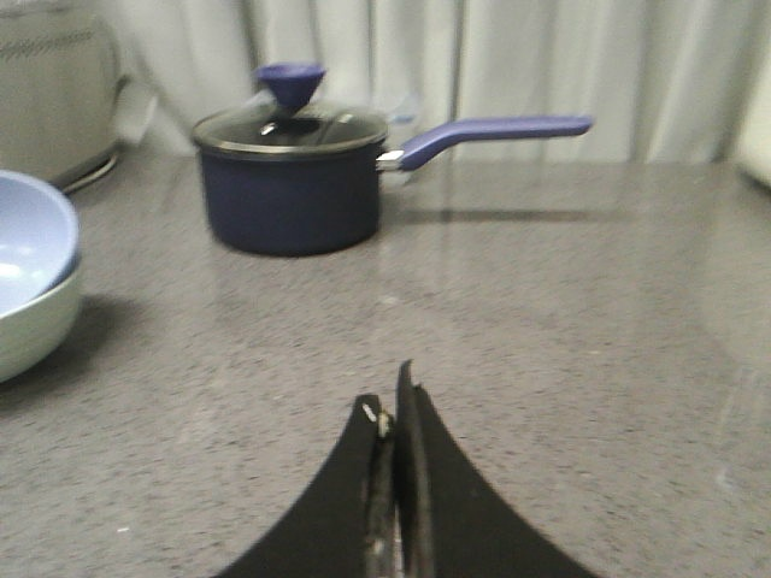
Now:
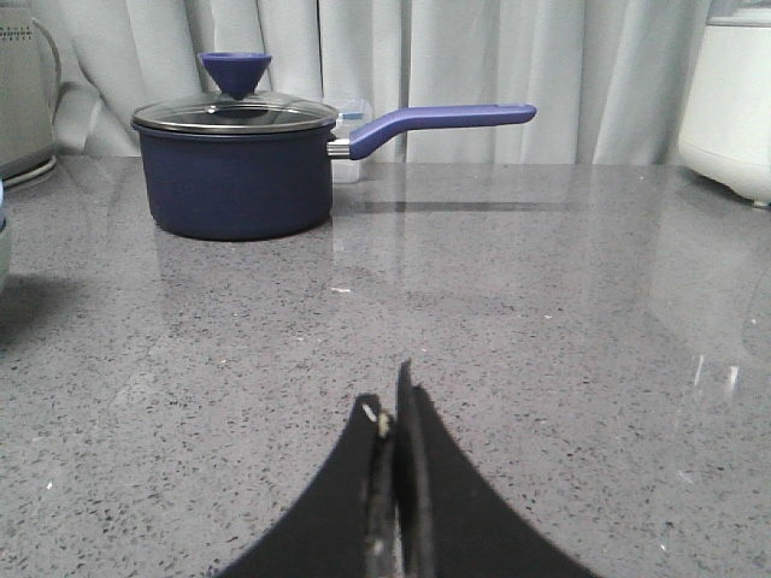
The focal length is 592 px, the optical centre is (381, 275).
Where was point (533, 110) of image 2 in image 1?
[586, 123]
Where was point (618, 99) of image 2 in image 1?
[680, 93]
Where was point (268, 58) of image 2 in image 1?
[322, 72]
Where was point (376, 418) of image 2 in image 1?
on the gripper
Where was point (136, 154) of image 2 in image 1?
[192, 153]
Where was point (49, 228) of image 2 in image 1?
[114, 238]
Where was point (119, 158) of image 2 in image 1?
[176, 157]
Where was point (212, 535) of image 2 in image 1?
out of view
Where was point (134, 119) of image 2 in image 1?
[193, 136]
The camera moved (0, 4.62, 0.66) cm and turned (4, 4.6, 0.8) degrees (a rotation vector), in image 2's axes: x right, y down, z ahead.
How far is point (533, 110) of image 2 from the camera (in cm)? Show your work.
Same point in image 1: (586, 123)
Lens distortion: small
With the camera's turn undone = (586, 123) rotated by (-4, -4.6, -0.8) degrees = (530, 167)
Parallax in y = 167 − 110 = 57 px
Pixels from centre = 167 − 275 = -108 px
Depth = (focal length × move down − pixels from centre × move ahead) / parallax = (592 × 4.62 − (-108) × 0.66) / 57 = (2735.04 − (-71.28)) / 57 = 2806.32 / 57 = 49.2 cm
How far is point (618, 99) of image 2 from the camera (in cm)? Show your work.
Same point in image 1: (680, 93)
Lens distortion: small
With the camera's turn undone = (680, 93) rotated by (-4, -4.6, -0.8) degrees = (616, 139)
Parallax in y = 139 − 99 = 40 px
Pixels from centre = 139 − 275 = -136 px
Depth = (focal length × move down − pixels from centre × move ahead) / parallax = (592 × 4.62 − (-136) × 0.66) / 40 = (2735.04 − (-89.76)) / 40 = 2824.8 / 40 = 70.6 cm
